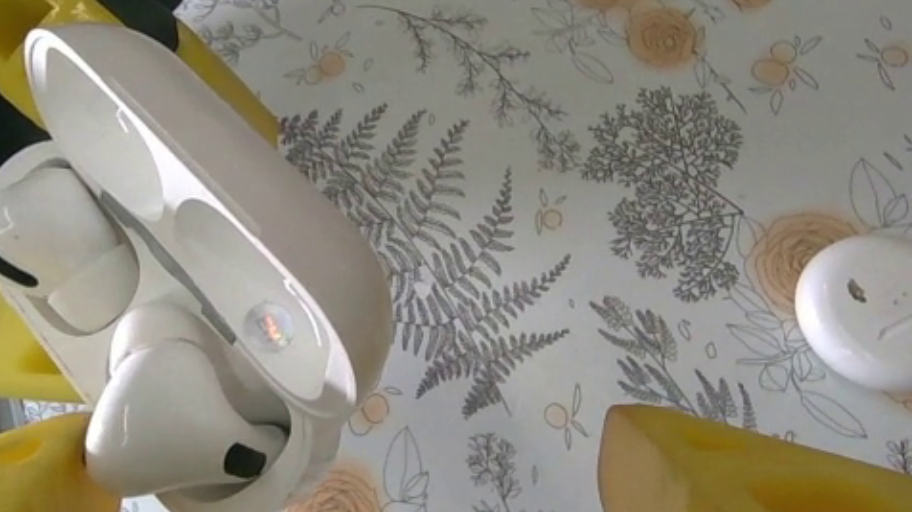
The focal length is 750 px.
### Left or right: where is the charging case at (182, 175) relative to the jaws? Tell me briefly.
Left, I think.

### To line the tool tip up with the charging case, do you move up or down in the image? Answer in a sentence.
Go up.

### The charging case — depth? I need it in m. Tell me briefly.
Around 0.079 m.

